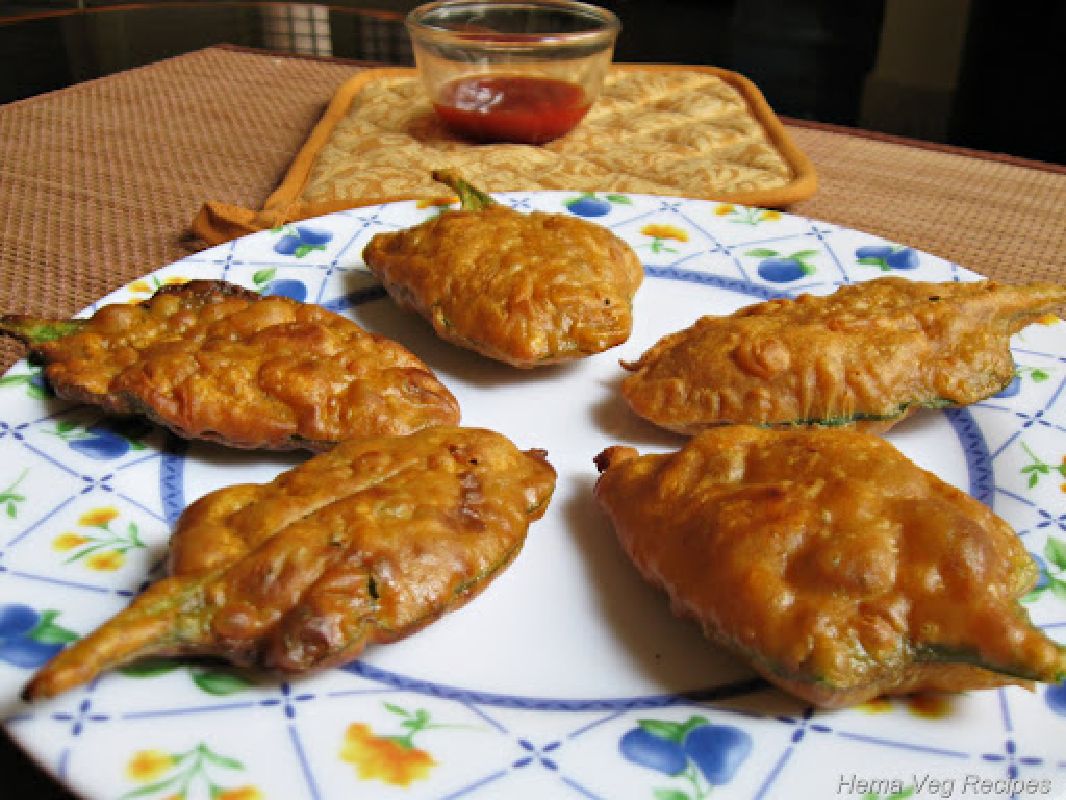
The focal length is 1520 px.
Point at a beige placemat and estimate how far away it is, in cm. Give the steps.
Pixel: (586, 159)
Edge pixels: (198, 215), (785, 134)
Size in the image = √((785 − 198)² + (215 − 134)²) = 593 px
True size ≈ 21.6 cm
Depth = focal length × true size / size in the image = 1520 × 21.6 / 593 = 55.4 cm
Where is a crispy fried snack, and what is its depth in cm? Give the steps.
Pixel: (327, 557)
Edge pixels: (23, 694), (552, 469)
Size in the image = √((552 − 23)² + (694 − 469)²) = 575 px
True size ≈ 12.3 cm
Depth = focal length × true size / size in the image = 1520 × 12.3 / 575 = 32.5 cm
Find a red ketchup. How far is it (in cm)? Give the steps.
Pixel: (513, 107)
Edge pixels: (434, 105), (588, 109)
Size in the image = √((588 − 434)² + (109 − 105)²) = 154 px
True size ≈ 5.7 cm
Depth = focal length × true size / size in the image = 1520 × 5.7 / 154 = 56.3 cm
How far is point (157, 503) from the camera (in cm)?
36.3
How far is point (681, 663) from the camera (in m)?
0.334
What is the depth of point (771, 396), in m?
0.378
